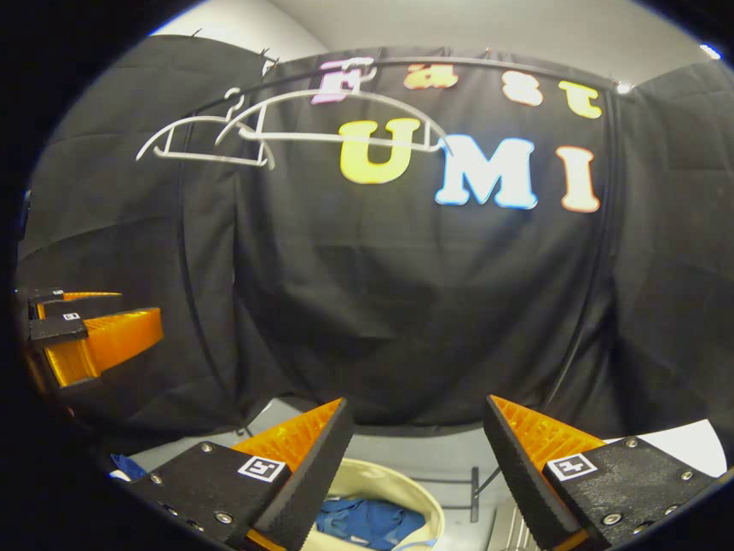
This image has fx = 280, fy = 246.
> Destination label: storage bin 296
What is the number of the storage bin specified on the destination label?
Bin 296
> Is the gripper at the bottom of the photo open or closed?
It is open.
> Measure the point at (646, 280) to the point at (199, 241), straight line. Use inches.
63.2 inches.
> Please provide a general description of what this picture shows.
A wide-angle view past a gripper's two fingers shows black curtains with white hangers and colourful letters in front of them, a second gripper at the left, and a pale container holding blue fabric below.
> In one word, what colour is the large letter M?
Blue
